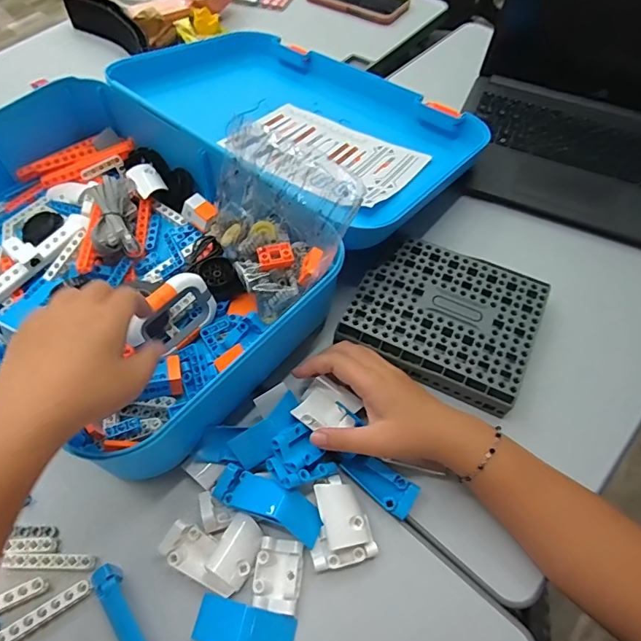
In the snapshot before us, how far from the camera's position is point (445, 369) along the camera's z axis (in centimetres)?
42.1

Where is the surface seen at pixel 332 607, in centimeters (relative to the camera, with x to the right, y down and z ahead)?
(0.9, 21.7, 33.6)

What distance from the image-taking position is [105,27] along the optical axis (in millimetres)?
725

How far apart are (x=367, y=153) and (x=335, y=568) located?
44.5 cm

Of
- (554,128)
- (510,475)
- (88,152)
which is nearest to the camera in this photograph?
(510,475)

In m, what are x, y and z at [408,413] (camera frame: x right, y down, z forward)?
(0.066, 0.073, 0.357)

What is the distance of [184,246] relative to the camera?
49.9 cm

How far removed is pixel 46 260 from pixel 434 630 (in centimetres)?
48.0

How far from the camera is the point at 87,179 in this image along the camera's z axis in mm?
525

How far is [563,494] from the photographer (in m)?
0.35

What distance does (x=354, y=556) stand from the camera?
0.34 m

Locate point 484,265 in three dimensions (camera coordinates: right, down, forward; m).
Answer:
(0.164, -0.054, 0.483)

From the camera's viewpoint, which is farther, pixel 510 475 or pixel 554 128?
pixel 554 128

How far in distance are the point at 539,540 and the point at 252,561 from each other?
21.5 centimetres

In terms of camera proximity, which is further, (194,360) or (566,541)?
(194,360)

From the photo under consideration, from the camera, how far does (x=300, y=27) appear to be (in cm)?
76.3

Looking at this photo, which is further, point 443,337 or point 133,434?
point 443,337

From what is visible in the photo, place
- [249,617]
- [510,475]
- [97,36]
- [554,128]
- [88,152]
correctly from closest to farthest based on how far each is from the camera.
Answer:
[249,617] < [510,475] < [88,152] < [554,128] < [97,36]

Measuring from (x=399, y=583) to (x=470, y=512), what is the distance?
0.274ft

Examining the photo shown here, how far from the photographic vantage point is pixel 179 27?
0.72 m

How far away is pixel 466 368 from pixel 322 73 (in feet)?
1.50

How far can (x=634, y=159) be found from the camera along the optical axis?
59.4cm

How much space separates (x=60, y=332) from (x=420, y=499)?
11.78 inches
